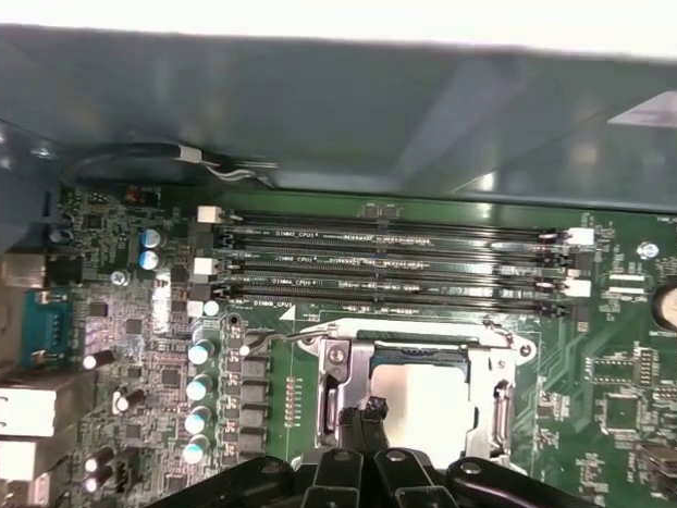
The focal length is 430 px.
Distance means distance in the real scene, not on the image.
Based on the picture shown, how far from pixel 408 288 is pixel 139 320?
0.384 feet

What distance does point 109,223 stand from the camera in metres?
0.185

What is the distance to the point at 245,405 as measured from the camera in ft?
0.596

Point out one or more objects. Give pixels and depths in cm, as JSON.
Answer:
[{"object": "cpu", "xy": [428, 399], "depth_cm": 17.9}]

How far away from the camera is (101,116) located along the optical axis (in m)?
0.106

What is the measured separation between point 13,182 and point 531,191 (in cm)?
17.9

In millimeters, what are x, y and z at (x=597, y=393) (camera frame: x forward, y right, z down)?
(190, 114, 62)

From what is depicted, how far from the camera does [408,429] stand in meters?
0.179

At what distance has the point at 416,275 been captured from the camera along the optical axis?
0.611 feet

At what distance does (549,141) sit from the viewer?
10.5 centimetres

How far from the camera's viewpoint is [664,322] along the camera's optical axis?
18.7 centimetres

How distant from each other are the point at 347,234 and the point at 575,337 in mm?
110

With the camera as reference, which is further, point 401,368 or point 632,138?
point 401,368

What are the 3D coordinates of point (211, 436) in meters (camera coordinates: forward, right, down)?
(0.185, -0.055, 0.080)

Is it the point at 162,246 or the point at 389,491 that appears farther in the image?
the point at 162,246

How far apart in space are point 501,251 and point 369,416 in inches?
3.55

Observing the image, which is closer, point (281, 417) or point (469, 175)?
point (469, 175)

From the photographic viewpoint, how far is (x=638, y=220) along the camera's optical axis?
0.191 meters
